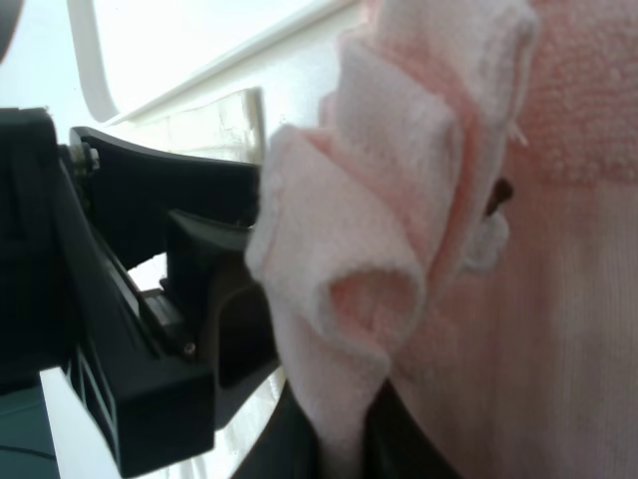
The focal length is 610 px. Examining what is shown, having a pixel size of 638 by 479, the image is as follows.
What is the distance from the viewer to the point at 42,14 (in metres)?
0.41

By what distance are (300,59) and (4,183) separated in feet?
0.34

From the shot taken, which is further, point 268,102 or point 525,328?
point 268,102

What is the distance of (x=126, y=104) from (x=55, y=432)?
1.619 feet

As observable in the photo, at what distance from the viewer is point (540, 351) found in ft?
0.49

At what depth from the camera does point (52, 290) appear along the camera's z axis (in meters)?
0.16

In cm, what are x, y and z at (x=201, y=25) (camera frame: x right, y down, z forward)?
(-5.0, -9.0, 25.3)

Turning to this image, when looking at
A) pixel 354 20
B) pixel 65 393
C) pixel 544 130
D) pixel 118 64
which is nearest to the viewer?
pixel 544 130

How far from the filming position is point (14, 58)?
18.99 inches

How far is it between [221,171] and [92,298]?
0.09 meters

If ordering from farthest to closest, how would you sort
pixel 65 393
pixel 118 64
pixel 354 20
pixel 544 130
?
1. pixel 65 393
2. pixel 118 64
3. pixel 354 20
4. pixel 544 130

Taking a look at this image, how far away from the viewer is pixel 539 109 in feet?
0.44

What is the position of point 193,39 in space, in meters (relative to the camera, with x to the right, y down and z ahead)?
(-0.055, -0.087, 0.261)

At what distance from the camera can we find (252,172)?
0.742ft

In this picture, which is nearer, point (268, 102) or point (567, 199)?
point (567, 199)

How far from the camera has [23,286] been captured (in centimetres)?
15.2

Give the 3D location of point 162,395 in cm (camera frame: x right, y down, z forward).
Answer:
(-3.2, 3.1, 12.4)

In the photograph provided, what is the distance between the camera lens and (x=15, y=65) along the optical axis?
19.06 inches

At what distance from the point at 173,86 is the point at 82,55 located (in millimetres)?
109

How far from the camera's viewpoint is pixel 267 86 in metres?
0.23

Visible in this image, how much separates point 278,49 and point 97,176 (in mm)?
77

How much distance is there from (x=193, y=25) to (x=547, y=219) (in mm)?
180

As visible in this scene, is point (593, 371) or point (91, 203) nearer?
point (593, 371)
